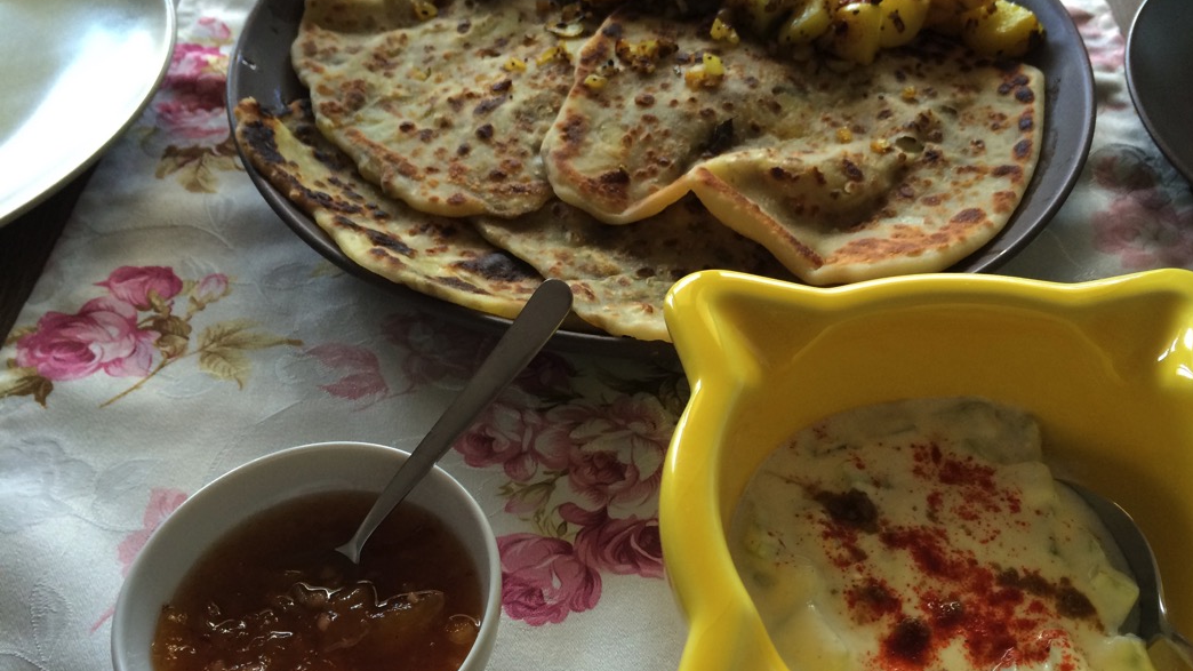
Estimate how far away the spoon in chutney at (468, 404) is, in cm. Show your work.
Edges: (566, 283), (352, 562)
Real span ≈ 9.7 cm
Apparent span = √((566 - 352)² + (562 - 283)²) = 352 px
Focal length ≈ 1250 px
Depth = focal length · real span / apparent span = 1250 · 9.7 / 352 = 34.4 cm
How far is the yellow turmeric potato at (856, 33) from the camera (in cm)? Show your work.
Edges: (856, 2), (856, 63)
Real span ≈ 2.5 cm
Apparent span = 63 - 2 = 61 px
Depth = focal length · real span / apparent span = 1250 · 2.5 / 61 = 51.2 cm
